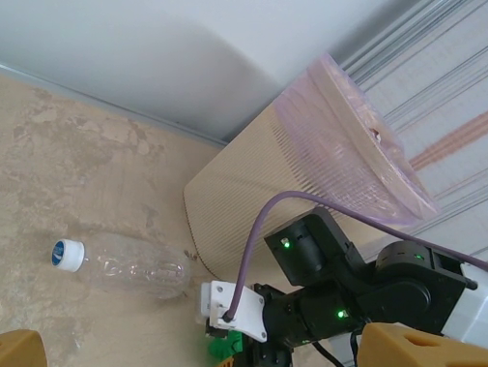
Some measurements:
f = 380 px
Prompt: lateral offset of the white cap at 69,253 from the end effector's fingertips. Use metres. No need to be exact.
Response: Left: 0.13 metres.

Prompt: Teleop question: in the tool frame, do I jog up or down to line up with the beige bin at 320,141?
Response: Down.

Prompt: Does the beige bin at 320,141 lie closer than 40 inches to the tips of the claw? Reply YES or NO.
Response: YES.

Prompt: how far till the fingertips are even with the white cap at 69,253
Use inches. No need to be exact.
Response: 9 inches.

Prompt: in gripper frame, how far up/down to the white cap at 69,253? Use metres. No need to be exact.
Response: Down: 0.13 metres.

